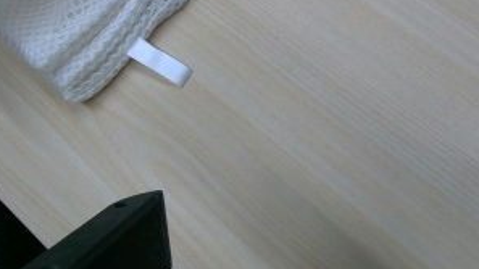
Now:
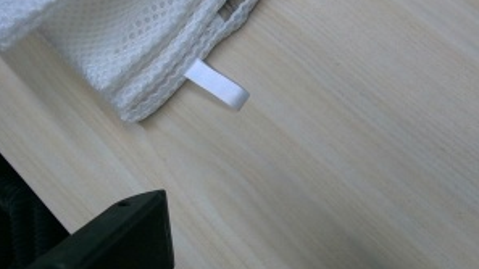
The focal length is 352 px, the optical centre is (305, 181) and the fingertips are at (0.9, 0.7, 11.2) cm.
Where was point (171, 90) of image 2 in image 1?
[115, 69]
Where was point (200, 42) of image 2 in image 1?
[141, 21]
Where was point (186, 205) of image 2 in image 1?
[134, 182]
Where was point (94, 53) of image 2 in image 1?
[32, 33]
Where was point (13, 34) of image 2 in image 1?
out of view
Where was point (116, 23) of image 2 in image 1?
[55, 3]
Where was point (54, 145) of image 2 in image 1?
out of view
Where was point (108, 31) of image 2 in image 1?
[47, 11]
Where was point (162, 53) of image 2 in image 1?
[102, 32]
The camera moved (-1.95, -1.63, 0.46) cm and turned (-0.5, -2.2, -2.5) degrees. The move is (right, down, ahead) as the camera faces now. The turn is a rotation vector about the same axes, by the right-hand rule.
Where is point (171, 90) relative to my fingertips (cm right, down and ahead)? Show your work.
In image 1: (115, 69)
Lens distortion: small
Without the rotation = (115, 69) rotated by (0.5, 2.2, 2.5) degrees = (137, 60)
Disparity in x = 137 − 171 = -34 px
Pixels from centre = 137 − 305 = -168 px
Depth = (focal length × move right − pixels from centre × move ahead) / disparity = (352 × (-1.95) − (-168) × 0.46) / (-34) = (-686.4 − (-77.28)) / (-34) = -609.12 / (-34) = 17.9 cm
Right of the camera = (x − centre x) × depth / focal length = (171 − 305) × 17.9 / 352 = -6.8 cm
Down from the camera = (y − centre y) × depth / focal length = (90 − 181) × 17.9 / 352 = -4.6 cm
From the fingertips = (right, down, depth) − fingertips = (-6.8, -4.6, 17.9) − (0.9, 0.7, 11.2) = (-7.7, -5.3, 6.7) cm
Between the fingers? no
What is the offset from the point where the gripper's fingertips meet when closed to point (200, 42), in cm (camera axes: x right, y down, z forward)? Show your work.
In image 1: (141, 21)
Lens distortion: small
Without the rotation = (141, 21) rotated by (0.5, 2.2, 2.5) degrees = (164, 13)
Disparity in x = 164 − 200 = -36 px
Pixels from centre = 164 − 305 = -141 px
Depth = (focal length × move right − pixels from centre × move ahead) / disparity = (352 × (-1.95) − (-141) × 0.46) / (-36) = (-686.4 − (-64.86)) / (-36) = -621.54 / (-36) = 17.3 cm
Right of the camera = (x − centre x) × depth / focal length = (200 − 305) × 17.3 / 352 = -5.2 cm
Down from the camera = (y − centre y) × depth / focal length = (42 − 181) × 17.3 / 352 = -6.8 cm
From the fingertips = (right, down, depth) − fingertips = (-5.2, -6.8, 17.3) − (0.9, 0.7, 11.2) = (-6.1, -7.5, 6.1) cm
Between the fingers? no
